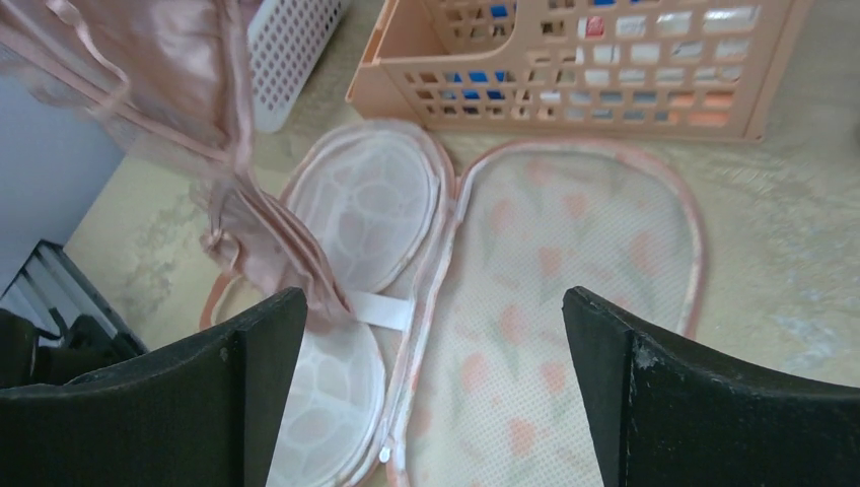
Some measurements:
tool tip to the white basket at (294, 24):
40.1 cm
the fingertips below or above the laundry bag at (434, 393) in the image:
above
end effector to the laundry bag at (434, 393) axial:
3.6 cm
